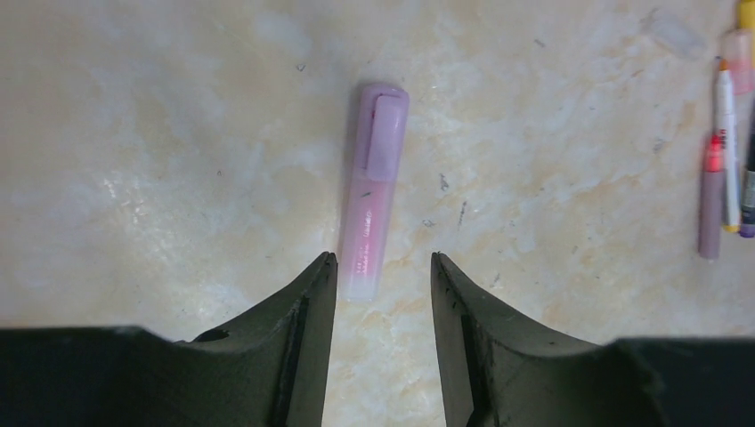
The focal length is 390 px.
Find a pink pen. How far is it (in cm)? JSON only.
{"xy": [384, 108], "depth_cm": 19.6}
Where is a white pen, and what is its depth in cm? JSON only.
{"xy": [725, 86], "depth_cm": 24.2}
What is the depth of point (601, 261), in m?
0.276
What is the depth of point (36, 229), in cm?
17.5
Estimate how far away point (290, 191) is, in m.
0.200
